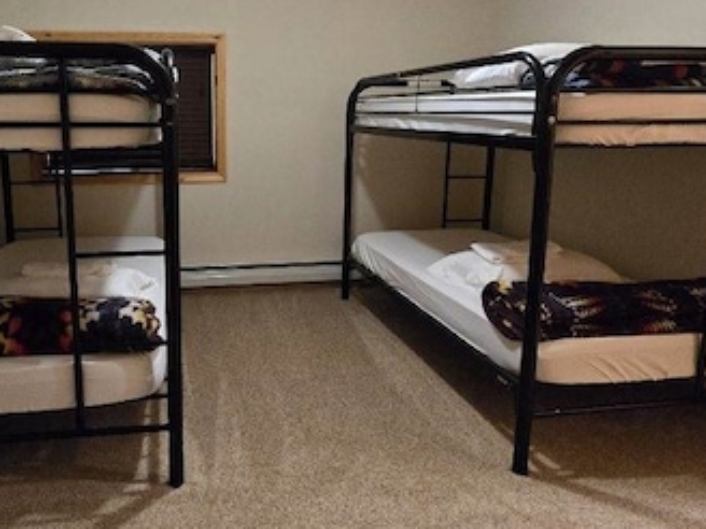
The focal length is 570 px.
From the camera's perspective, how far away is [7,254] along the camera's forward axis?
2633 millimetres

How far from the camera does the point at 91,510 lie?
163 cm

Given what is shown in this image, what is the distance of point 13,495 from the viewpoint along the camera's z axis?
5.39 ft

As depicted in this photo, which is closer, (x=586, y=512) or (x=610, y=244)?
(x=586, y=512)

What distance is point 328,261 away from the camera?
3.90 metres

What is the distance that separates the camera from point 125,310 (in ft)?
5.48

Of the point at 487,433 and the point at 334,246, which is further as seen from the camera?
the point at 334,246

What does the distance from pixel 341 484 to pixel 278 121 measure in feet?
7.68

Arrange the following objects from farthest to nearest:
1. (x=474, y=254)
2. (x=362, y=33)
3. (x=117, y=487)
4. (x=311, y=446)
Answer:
(x=362, y=33) → (x=474, y=254) → (x=311, y=446) → (x=117, y=487)

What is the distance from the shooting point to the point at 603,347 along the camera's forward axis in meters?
2.04

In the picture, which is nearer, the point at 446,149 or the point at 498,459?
the point at 498,459

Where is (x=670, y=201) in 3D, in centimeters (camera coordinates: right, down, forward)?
(129, -28, 269)

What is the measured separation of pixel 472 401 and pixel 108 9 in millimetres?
2815

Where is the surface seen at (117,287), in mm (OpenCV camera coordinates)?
(-885, 85, 2029)

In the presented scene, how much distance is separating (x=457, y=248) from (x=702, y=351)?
130cm

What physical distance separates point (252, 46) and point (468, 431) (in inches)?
96.8

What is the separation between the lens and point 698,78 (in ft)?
6.57

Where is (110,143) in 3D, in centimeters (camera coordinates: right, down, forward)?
(-66, -33, 144)

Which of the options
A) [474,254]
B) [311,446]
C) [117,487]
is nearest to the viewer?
[117,487]

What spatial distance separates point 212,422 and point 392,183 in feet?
7.37

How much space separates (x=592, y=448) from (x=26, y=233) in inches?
121

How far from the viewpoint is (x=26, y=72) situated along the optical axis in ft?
4.37

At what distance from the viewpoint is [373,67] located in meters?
3.69
